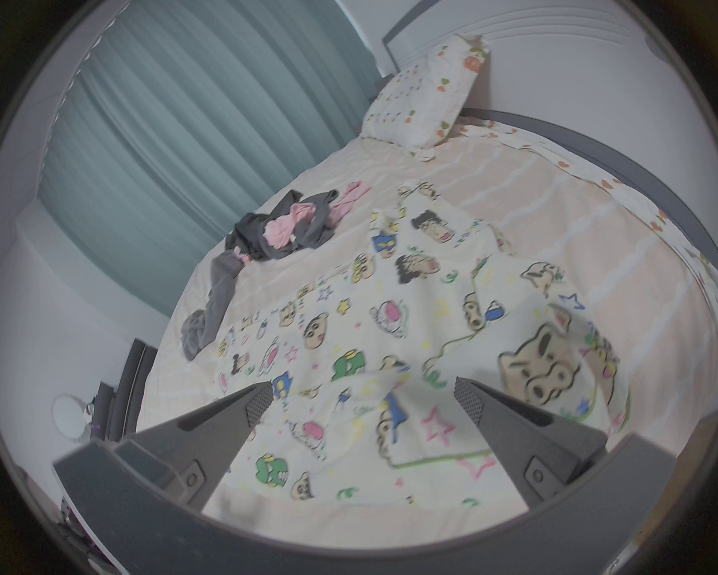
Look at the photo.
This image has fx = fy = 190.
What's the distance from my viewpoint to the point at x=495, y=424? 2.0 inches
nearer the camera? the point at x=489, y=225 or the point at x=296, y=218 the point at x=489, y=225
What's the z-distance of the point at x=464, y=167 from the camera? 12.8 inches
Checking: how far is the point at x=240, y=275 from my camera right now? 22.3 inches
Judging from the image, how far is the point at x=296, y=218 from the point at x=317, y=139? 44.2 inches
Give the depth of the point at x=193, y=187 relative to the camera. 42.8 inches
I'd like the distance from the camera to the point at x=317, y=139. 44.2 inches
